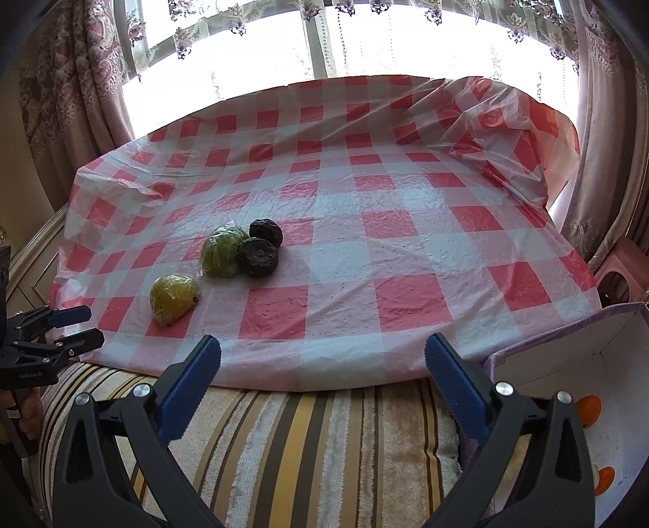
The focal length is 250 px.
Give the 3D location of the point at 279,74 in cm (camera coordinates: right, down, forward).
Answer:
(-13.7, -59.8, 59.7)

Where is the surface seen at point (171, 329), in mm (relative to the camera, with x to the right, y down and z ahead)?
(-148, 60, 205)

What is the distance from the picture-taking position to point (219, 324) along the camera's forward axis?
0.203m

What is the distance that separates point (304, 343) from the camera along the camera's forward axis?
178mm

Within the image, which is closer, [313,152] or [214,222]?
[214,222]

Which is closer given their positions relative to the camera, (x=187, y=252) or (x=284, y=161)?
(x=187, y=252)

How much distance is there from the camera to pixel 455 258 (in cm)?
21.7

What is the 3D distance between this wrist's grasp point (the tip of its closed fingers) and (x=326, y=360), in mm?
42

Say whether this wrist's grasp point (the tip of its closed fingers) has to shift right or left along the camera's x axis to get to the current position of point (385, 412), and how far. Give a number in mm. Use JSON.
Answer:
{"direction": "right", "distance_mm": 40}

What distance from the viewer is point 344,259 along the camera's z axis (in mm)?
240

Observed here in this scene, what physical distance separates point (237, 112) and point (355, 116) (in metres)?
0.306

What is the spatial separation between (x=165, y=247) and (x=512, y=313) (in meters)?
0.427

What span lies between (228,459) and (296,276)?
166mm

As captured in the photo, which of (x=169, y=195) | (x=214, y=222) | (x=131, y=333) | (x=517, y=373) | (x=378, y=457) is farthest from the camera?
(x=169, y=195)

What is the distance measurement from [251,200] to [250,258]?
0.587ft

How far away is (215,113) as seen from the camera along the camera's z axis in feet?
1.750

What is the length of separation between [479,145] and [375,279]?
1.154ft

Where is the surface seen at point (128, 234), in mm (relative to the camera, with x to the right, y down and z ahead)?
(-392, -66, 389)

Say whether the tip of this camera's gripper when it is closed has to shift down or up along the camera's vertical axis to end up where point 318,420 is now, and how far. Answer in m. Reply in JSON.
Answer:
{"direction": "down", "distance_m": 0.060}

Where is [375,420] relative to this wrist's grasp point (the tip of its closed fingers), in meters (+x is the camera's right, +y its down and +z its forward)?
(0.032, 0.062, 0.007)

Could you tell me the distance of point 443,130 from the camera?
0.417 meters

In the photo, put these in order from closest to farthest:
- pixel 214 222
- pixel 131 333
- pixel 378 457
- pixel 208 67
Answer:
pixel 378 457, pixel 131 333, pixel 214 222, pixel 208 67

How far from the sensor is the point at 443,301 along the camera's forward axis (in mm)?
186

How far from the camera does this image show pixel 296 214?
316 millimetres

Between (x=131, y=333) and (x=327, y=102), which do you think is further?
(x=327, y=102)

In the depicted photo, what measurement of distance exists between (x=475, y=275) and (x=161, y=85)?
0.971 meters

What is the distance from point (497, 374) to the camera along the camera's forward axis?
13.4cm
